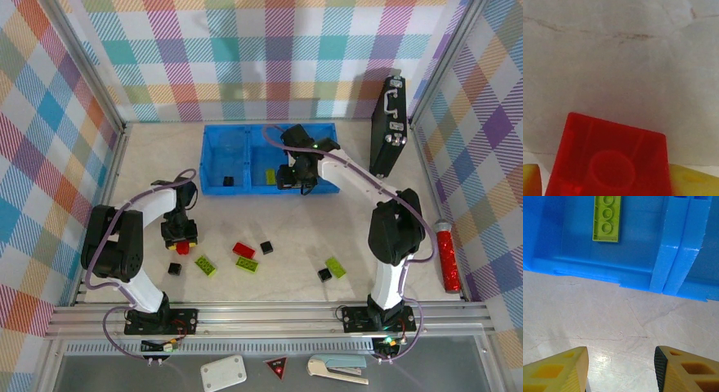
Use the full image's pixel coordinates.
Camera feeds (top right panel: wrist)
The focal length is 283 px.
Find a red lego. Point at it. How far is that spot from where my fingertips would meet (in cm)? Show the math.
Where the fingertips would meet: pixel (598, 179), depth ~ 9.3 cm
Red lego: pixel (608, 183), depth ~ 7.3 cm
Ahead = object depth - fingertip depth = 7.3 - 9.3 = -2.0 cm
Right of the fingertips ~ 0.2 cm
Down from the fingertips ~ -0.6 cm
Straight-line distance = sqrt(ahead**2 + right**2 + down**2) = sqrt((-2.0)**2 + 0.2**2 + (-0.6)**2) = 2.1 cm
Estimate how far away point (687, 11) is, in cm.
6.6
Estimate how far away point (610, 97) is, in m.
0.083
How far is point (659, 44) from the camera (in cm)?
7.1
